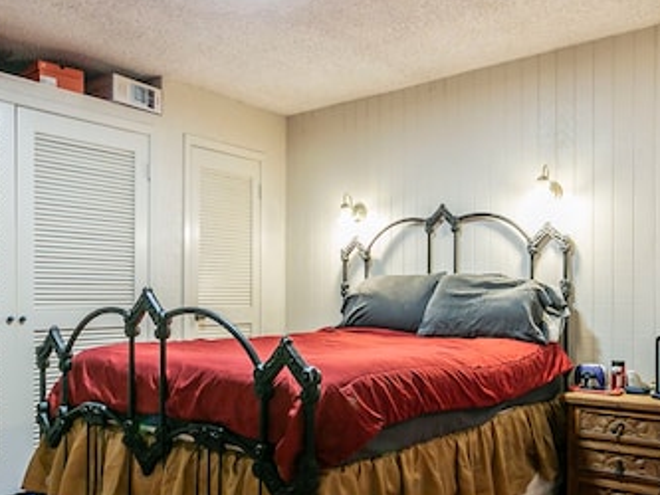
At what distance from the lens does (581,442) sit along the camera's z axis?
301 cm

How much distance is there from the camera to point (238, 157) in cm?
483

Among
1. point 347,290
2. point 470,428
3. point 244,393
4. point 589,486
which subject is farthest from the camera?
point 347,290

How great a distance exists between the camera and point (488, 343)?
120 inches

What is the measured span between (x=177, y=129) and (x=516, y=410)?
9.59ft

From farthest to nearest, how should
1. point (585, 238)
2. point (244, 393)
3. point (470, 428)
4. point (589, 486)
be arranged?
point (585, 238) > point (589, 486) > point (470, 428) > point (244, 393)

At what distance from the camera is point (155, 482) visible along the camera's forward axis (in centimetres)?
225

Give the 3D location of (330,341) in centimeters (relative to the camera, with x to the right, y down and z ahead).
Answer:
(0, 49, 323)

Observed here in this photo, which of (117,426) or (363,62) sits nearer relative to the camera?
(117,426)

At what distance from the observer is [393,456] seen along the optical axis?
201 centimetres

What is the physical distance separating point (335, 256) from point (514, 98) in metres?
1.68

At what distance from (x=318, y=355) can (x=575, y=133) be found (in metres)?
2.12

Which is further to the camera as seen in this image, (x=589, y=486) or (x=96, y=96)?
(x=96, y=96)

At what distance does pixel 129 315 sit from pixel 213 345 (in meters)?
0.56

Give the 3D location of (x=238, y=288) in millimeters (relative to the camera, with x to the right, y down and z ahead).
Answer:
(-677, 318, 4747)

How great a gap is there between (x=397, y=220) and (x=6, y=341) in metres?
2.49

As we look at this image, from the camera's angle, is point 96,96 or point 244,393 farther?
point 96,96

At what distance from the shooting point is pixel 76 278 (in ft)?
12.5

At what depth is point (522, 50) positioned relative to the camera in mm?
3728

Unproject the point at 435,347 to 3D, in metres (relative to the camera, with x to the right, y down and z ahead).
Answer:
(0.48, 0.46, 2.79)

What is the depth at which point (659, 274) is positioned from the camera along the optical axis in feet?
10.7

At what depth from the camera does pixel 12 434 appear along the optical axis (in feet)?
11.4

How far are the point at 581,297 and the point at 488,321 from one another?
2.10 feet
